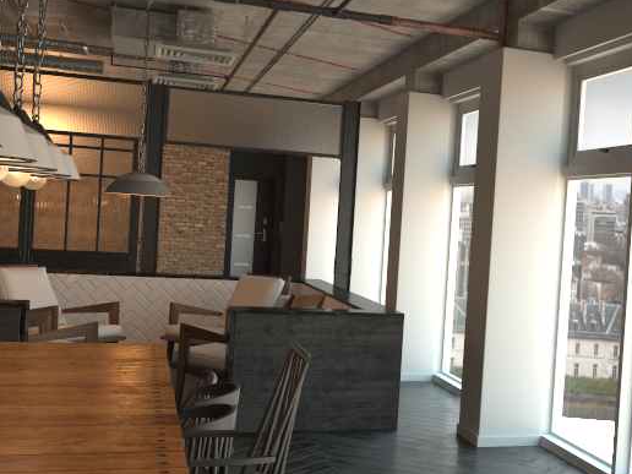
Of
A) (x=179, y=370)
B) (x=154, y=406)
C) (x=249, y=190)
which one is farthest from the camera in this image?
(x=249, y=190)

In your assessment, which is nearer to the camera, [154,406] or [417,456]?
[154,406]

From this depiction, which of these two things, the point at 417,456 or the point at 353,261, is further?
the point at 353,261

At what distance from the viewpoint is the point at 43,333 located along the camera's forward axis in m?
7.55

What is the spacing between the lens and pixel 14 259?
12.0m

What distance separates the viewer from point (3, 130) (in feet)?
8.48

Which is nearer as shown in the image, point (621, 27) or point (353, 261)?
point (621, 27)

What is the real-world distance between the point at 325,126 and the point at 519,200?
4.89 m

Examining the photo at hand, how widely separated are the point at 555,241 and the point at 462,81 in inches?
99.7

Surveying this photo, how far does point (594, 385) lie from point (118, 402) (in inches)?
135

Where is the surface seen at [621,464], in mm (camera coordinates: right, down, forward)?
(1741, 1320, 5643)

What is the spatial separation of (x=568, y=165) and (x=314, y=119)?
492 cm

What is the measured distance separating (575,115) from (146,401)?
158 inches

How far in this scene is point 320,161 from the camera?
1501 centimetres

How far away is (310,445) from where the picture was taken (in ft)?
22.1

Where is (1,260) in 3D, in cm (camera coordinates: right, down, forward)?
(-319, 26, 1199)

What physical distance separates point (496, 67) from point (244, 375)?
2.66 m

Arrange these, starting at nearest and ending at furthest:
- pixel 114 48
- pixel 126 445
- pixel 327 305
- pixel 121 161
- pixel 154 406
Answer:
1. pixel 126 445
2. pixel 154 406
3. pixel 327 305
4. pixel 114 48
5. pixel 121 161

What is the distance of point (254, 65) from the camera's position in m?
11.9

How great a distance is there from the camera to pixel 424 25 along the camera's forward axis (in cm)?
676

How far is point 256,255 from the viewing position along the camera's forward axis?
18.6 m

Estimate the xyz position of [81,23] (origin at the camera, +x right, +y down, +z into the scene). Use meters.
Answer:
(-2.05, -1.95, 10.24)

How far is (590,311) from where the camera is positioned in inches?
249
